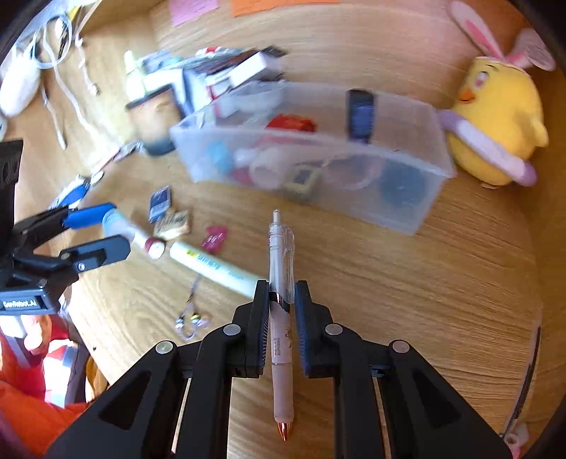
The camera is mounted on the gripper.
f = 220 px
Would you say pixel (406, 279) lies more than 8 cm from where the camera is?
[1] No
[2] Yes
2
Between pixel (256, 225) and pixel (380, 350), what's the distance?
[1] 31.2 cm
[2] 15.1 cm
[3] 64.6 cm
2
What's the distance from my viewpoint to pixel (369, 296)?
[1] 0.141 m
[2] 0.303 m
1
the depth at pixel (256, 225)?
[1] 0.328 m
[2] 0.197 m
2
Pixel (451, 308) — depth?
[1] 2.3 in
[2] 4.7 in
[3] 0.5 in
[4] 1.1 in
2
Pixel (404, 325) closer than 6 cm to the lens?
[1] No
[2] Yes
1
